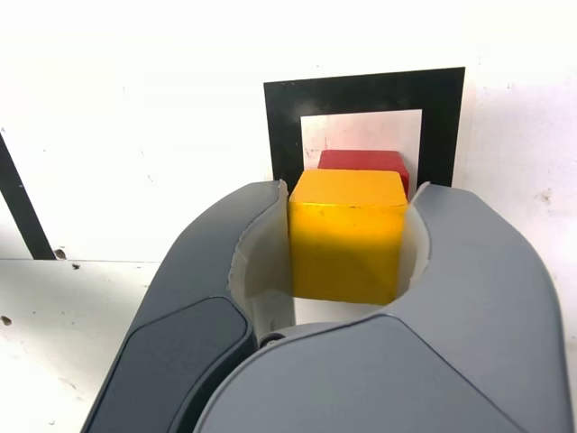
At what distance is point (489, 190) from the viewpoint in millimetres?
186

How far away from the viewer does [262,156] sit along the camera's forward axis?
0.198 metres

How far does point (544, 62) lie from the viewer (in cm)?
15.8

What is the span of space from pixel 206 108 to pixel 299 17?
0.218 feet

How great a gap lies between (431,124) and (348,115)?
0.137ft

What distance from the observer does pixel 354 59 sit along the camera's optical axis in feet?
0.556

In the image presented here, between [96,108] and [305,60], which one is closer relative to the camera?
[305,60]

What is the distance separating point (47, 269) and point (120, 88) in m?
0.156

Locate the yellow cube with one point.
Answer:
[347, 235]

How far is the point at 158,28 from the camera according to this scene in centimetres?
17.7

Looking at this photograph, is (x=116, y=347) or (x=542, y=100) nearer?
(x=542, y=100)

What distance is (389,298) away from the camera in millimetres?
117

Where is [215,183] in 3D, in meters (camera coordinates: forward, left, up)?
(0.210, 0.042, 0.020)

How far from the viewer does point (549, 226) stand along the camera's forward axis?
19.0 centimetres

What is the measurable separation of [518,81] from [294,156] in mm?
113

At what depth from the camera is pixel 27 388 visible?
13.11 inches

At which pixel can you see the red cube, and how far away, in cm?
(361, 160), 17.5 cm

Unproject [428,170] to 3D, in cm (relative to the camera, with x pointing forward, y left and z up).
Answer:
(18.7, -7.6, 2.5)

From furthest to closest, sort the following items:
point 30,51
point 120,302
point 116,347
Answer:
point 116,347
point 120,302
point 30,51
